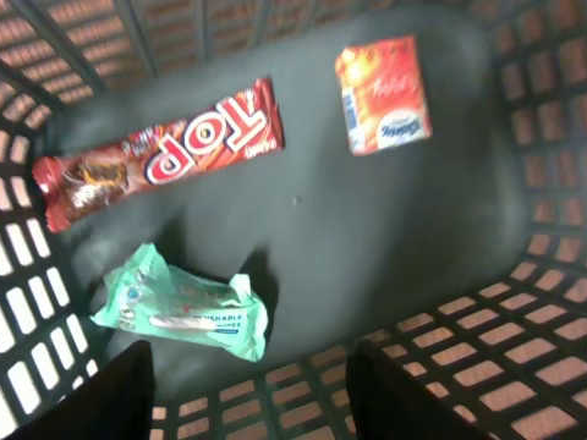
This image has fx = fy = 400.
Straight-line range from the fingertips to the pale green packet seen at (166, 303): 0.177 metres.
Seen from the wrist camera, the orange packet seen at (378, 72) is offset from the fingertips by 0.090 metres right.
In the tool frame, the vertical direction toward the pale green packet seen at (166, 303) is down.
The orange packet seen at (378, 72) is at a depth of 0.277 metres.
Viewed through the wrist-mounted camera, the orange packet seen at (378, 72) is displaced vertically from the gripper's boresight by 0.043 metres up.
